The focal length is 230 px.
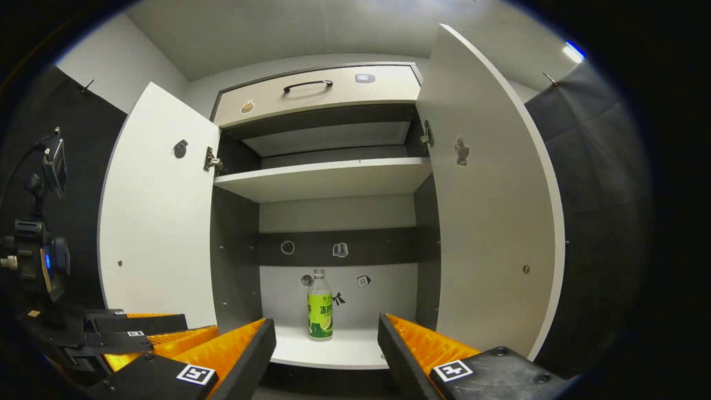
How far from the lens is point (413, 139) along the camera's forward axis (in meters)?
0.548

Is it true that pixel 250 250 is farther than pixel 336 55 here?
No

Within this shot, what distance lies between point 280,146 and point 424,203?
458 millimetres

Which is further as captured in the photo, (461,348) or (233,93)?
(233,93)

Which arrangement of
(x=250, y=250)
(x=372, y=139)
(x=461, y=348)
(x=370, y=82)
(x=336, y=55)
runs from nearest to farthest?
(x=461, y=348) < (x=370, y=82) < (x=250, y=250) < (x=372, y=139) < (x=336, y=55)

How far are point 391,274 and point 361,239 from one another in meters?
0.148

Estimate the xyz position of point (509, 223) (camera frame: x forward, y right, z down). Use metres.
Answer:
(0.182, 0.156, 0.021)

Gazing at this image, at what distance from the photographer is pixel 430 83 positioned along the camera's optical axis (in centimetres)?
32.9

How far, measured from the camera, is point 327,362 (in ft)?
1.099

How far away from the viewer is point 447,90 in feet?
0.900

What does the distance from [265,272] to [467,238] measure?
57.2 centimetres

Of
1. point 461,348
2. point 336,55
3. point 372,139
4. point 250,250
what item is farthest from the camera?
point 336,55

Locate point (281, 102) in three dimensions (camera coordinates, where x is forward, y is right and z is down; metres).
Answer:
(0.456, -0.163, -0.266)

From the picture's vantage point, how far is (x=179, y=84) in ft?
4.038

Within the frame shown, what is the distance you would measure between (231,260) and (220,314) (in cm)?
15.8

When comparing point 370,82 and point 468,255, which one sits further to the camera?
point 370,82

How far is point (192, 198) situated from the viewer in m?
0.341

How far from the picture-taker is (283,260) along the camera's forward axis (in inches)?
24.09

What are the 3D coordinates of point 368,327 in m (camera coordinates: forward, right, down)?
(0.552, 0.053, 0.419)

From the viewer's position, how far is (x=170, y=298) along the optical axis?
23.6 cm

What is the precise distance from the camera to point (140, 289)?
0.588ft

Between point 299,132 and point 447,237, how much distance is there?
463 millimetres

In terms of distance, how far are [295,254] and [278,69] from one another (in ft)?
5.313
